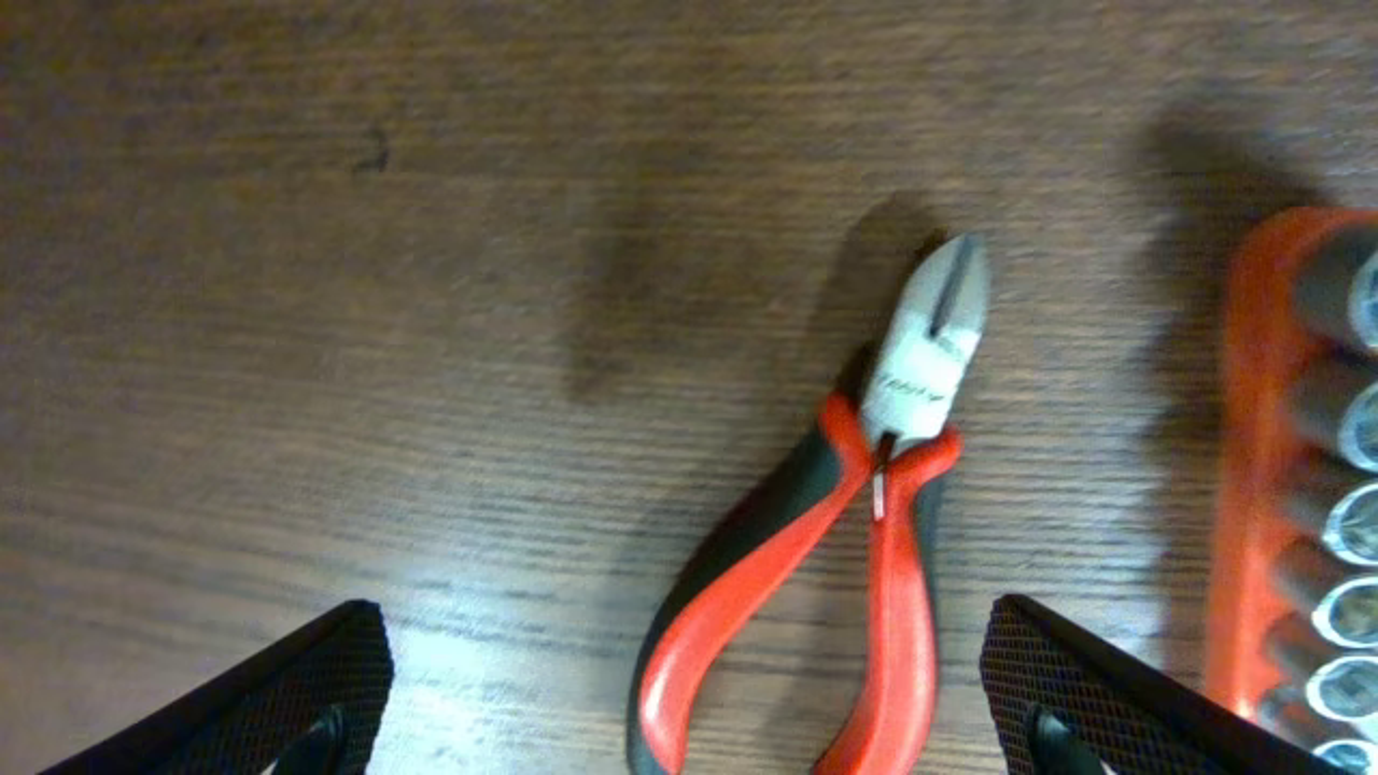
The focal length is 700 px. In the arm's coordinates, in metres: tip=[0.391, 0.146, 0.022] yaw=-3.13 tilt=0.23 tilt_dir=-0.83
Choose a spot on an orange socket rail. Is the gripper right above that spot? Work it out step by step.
Orange socket rail: at (1271, 345)
Where the gripper would land: (706, 553)
Error right in the image ≈ 0.077 m
Error up in the image ≈ 0.039 m
Image right, in the arm's axes = (cos(yaw), sin(yaw)) = (cos(-3.13), sin(-3.13)) = (-1.000, -0.012)
Image up, in the arm's axes = (-sin(yaw), cos(yaw)) = (0.012, -1.000)
Move = error right × image right + error up × image up = 0.077 × (-1.000, -0.012) + 0.039 × (0.012, -1.000) = (-0.077, -0.040) m
Target = tip + move = (0.391, 0.146) + (-0.077, -0.040) = (0.314, 0.106) m
Length of the move = √((-0.077)² + (-0.040)²) = 0.087 m
Lined up (within 0.02 m)? 0.087 ≥ 0.02, so no
